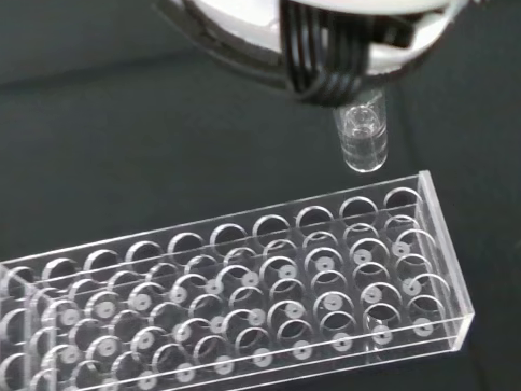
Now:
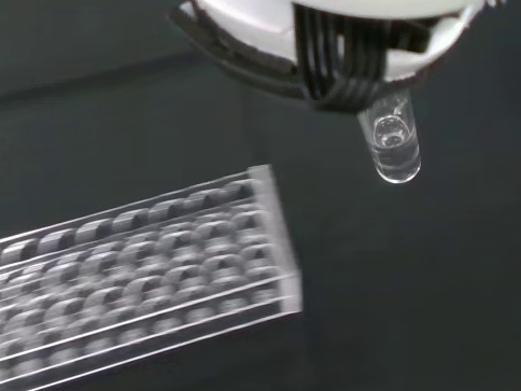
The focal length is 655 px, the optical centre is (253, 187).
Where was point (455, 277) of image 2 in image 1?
out of view
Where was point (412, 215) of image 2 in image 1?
out of view
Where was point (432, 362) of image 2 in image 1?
out of view
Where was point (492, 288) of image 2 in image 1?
out of view
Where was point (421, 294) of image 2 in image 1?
out of view
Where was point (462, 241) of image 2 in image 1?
out of view
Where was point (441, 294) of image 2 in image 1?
out of view
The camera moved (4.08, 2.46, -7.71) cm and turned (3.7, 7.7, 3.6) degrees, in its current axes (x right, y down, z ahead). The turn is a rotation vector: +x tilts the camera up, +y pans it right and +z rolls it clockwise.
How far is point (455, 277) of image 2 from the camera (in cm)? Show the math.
In image 1: out of view, so can't triangulate
Depth: about 46.6 cm
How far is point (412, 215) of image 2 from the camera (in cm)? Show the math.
In image 1: out of view, so can't triangulate
Depth: about 49.2 cm
